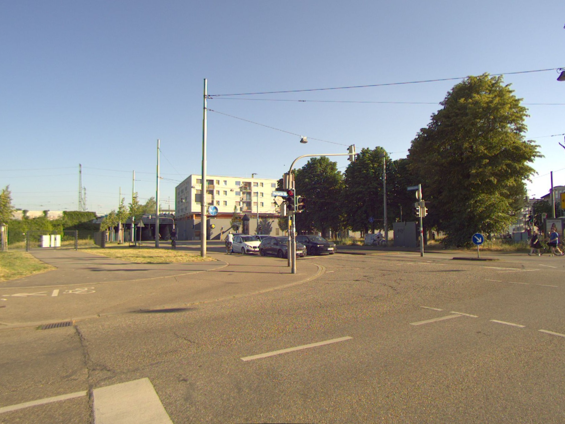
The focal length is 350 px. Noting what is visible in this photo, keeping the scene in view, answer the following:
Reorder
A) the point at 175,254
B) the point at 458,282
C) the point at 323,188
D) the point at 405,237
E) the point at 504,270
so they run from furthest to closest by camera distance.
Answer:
the point at 323,188 → the point at 405,237 → the point at 175,254 → the point at 504,270 → the point at 458,282

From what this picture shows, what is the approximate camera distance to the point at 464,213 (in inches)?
1281

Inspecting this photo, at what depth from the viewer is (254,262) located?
53.9 ft

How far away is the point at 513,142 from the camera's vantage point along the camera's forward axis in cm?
3008

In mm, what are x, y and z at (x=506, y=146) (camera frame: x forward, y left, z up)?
(30869, -19754, 5496)

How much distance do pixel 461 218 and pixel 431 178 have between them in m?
7.30

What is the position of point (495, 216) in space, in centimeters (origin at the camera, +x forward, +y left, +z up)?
(3149, -1920, -34)

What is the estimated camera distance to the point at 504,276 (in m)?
10.5

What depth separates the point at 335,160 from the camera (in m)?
56.6

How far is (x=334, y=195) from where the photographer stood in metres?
54.9

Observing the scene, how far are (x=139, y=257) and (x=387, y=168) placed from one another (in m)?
39.8

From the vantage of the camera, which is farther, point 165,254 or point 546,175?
point 546,175

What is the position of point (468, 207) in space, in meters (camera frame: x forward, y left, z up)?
(31.49, -16.73, 0.38)

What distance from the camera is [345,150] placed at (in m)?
18.3

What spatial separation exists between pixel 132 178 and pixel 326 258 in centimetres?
4014

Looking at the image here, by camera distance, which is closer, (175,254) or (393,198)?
(175,254)

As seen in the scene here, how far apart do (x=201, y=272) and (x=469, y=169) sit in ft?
84.9

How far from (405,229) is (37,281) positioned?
33880 mm

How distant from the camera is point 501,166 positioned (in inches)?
1194

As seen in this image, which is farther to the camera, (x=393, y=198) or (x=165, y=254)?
(x=393, y=198)

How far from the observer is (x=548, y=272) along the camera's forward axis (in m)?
11.1

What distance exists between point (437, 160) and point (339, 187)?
923 inches

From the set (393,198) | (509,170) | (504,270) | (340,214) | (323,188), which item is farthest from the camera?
(340,214)
